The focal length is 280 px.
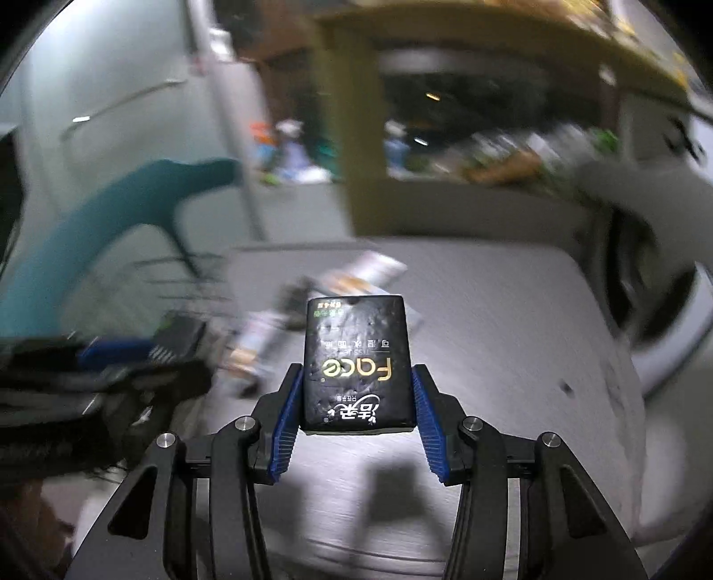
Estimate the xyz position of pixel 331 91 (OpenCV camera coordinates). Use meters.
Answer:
(-0.044, -0.397, 0.421)

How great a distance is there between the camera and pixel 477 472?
6.1 centimetres

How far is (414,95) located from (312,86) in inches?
17.48

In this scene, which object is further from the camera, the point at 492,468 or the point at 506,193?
the point at 506,193

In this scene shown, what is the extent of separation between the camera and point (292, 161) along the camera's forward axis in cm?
113.8

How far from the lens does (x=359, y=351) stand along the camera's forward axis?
0.403 ft

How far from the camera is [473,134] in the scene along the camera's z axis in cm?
85.6

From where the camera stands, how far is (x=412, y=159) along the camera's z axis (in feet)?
3.213

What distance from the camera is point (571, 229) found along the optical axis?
77.4cm

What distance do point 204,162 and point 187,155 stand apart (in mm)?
561

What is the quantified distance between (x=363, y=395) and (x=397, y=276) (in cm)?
31.5

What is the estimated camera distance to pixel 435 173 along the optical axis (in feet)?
3.114

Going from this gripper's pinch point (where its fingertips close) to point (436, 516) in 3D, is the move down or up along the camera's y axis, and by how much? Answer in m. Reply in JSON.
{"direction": "down", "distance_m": 0.152}

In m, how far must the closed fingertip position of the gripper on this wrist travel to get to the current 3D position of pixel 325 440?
0.166

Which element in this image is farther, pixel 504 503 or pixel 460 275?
pixel 460 275

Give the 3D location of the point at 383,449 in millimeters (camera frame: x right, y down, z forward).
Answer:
(28, 143, 239)

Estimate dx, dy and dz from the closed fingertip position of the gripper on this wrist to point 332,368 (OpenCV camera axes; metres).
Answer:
(-0.011, -0.007, -0.011)

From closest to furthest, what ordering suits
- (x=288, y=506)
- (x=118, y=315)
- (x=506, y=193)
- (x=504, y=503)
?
(x=504, y=503) < (x=288, y=506) < (x=118, y=315) < (x=506, y=193)

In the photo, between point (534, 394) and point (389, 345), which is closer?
point (389, 345)

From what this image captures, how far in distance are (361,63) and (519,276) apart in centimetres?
65.1

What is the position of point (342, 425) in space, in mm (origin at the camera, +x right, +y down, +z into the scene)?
(-5, 52, 107)

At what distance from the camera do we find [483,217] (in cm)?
89.8

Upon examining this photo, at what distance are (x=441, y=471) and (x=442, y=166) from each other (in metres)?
1.066

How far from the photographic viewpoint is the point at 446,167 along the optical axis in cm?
92.2

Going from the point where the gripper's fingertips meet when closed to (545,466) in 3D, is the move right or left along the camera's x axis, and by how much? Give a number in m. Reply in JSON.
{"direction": "right", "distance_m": 0.056}

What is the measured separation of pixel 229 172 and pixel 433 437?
0.554 meters

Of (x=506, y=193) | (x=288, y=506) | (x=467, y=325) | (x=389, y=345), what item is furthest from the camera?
(x=506, y=193)
